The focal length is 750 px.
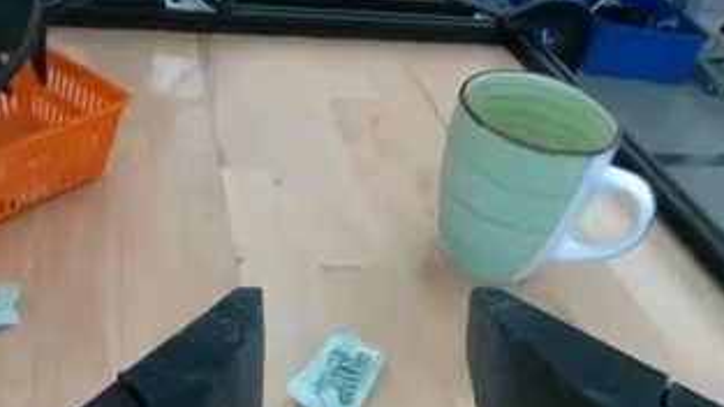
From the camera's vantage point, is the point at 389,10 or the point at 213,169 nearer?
the point at 213,169

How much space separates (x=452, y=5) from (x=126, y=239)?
1.508 ft

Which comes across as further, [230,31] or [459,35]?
[459,35]

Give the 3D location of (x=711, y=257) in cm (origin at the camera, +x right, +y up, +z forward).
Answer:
(22.0, -3.4, 49.8)

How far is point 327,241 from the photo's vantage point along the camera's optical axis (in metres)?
0.455

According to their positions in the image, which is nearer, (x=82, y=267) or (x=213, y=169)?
(x=82, y=267)

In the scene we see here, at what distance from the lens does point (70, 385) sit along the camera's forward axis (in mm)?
336

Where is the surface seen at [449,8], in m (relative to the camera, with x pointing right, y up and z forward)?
(0.086, 0.195, 0.758)

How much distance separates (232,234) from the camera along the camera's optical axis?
1.455 feet

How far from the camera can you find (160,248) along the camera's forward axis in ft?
1.379

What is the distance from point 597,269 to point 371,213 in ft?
0.476

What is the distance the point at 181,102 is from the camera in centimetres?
55.1

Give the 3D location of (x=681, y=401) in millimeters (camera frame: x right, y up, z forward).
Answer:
(30, -19, 74)

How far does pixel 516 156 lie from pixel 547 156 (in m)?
0.014

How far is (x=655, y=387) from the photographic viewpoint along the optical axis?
0.253 feet

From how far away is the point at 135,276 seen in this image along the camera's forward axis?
40.0cm

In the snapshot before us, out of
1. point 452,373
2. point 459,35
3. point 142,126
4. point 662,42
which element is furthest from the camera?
point 662,42

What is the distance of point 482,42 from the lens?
0.735 meters

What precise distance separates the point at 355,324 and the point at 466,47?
15.70 inches

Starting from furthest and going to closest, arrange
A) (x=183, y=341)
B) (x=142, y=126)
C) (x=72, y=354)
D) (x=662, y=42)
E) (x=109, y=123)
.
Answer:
(x=662, y=42), (x=142, y=126), (x=109, y=123), (x=72, y=354), (x=183, y=341)

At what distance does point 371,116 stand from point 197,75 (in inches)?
5.58

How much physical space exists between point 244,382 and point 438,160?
1.554 feet

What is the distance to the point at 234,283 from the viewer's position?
0.412 metres
